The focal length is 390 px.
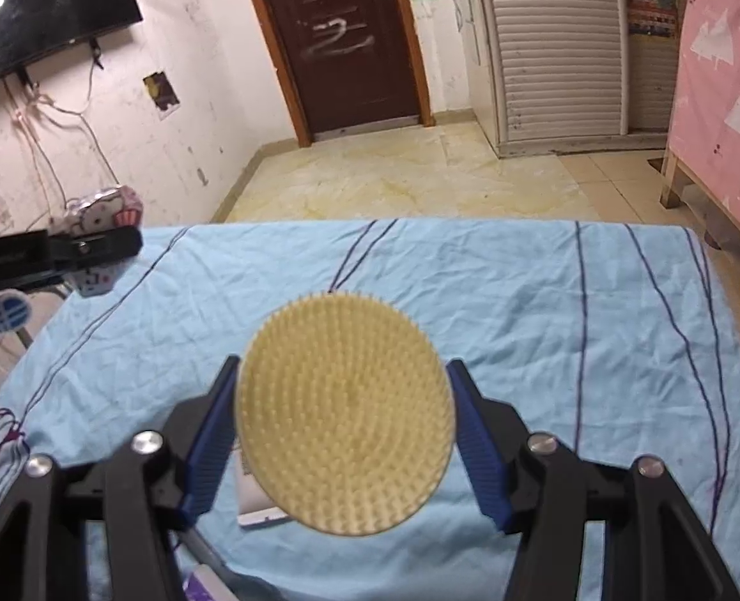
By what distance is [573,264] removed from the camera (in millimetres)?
236

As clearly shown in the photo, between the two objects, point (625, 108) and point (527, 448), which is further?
point (625, 108)

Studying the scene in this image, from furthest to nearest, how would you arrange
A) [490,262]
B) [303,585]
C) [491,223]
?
[491,223] → [490,262] → [303,585]

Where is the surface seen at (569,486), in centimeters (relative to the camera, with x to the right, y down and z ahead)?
(4.1, 3.8, 6.6)

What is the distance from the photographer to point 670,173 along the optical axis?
1233mm

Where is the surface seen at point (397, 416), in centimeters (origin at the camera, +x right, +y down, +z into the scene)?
(0.8, 3.3, 10.8)

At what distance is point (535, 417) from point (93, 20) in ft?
5.464

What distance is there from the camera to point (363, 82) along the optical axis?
2197 mm

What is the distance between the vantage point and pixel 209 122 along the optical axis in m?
1.879

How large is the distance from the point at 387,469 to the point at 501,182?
1.808 metres

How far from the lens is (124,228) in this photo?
0.184 metres

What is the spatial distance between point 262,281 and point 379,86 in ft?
7.650

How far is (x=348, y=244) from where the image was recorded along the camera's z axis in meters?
0.301

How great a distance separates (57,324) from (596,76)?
85.28 inches

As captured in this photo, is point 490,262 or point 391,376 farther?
point 490,262

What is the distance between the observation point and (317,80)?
2201 millimetres

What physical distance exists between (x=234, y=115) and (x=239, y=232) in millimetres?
2217

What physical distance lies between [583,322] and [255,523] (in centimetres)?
20.3

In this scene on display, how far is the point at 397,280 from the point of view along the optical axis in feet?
0.867

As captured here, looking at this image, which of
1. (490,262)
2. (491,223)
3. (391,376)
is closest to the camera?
(391,376)

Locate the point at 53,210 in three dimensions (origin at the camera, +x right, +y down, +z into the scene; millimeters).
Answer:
(-967, -260, 896)

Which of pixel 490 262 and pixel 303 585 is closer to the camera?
pixel 303 585

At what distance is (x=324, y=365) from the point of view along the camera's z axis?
0.115 meters
